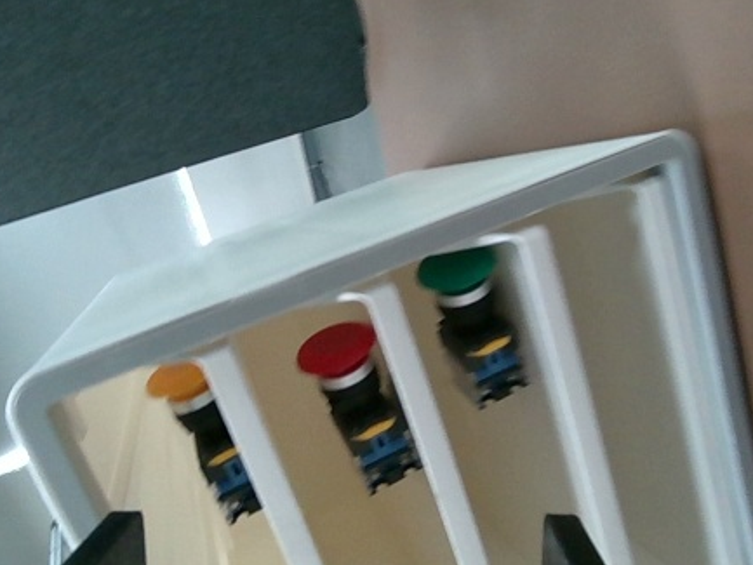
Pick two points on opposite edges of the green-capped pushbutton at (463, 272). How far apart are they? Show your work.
Actual size ≈ 3.6 cm
Endpoints: (419, 281), (495, 266)
Size in pixels = √((495 - 419)² + (281 - 266)²) = 77 px
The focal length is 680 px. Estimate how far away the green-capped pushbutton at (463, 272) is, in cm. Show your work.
Depth = focal length · actual size / size in pixels = 680 · 3.6 / 77 = 31.8 cm
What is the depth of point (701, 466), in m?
0.34
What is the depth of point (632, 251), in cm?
31.8
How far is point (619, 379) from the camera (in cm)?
35.2
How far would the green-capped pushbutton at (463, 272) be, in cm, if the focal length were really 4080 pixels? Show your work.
Depth = focal length · actual size / size in pixels = 4080 · 3.6 / 77 = 190.8 cm
